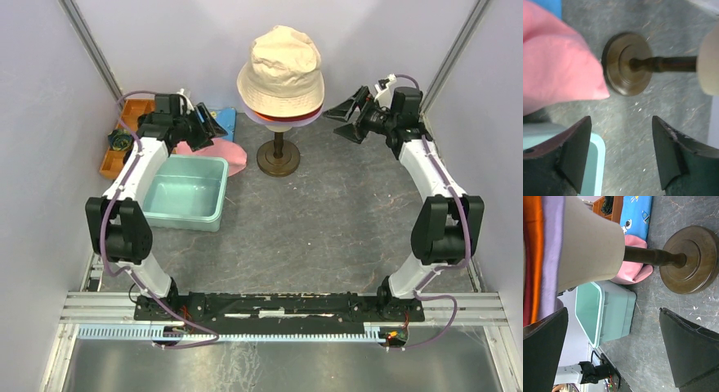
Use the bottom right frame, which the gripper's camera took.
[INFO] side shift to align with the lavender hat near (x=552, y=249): left 5.1 centimeters
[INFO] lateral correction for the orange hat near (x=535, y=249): left 6.4 centimeters
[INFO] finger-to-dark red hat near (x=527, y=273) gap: 8.1 centimeters
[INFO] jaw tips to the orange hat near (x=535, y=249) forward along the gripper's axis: 3.1 centimeters
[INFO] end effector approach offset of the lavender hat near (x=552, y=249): 3.2 centimeters
